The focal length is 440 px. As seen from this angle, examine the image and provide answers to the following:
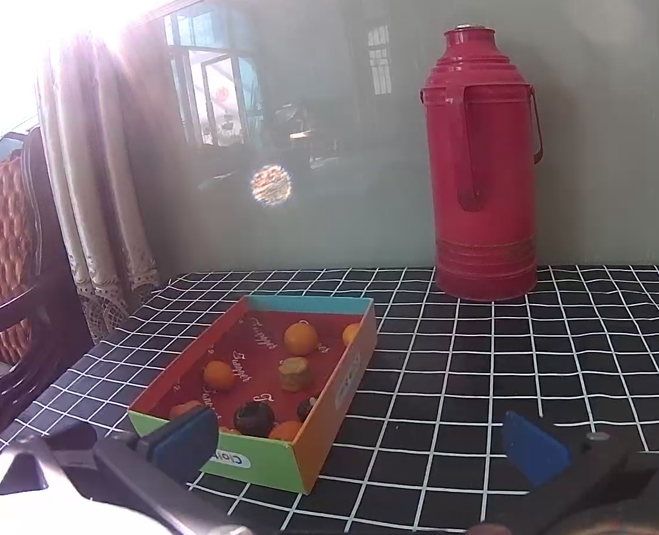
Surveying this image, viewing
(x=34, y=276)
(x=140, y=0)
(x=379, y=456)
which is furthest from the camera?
(x=34, y=276)

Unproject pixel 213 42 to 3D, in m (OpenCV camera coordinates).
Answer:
(-0.210, -0.401, 0.688)

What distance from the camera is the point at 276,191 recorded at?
744mm

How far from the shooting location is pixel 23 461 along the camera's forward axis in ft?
0.22

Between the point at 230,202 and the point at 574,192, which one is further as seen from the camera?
the point at 230,202

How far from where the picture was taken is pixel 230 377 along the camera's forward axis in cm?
43.2

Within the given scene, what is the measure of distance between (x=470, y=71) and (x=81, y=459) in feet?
1.70

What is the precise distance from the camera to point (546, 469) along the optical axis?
0.280 feet

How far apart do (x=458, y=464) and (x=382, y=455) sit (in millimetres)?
62

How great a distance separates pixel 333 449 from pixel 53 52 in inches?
31.50

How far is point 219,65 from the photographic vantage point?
27.56 inches

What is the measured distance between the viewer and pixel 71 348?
827mm

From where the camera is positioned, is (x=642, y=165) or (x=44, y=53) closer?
(x=642, y=165)

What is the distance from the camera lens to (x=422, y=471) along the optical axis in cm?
30.0

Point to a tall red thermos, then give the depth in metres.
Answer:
[482,165], 0.483 metres

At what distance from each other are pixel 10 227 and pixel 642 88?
1228 mm

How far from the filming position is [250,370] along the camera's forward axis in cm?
46.6

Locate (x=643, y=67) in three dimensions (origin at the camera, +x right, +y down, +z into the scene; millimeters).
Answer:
(458, -316, 482)
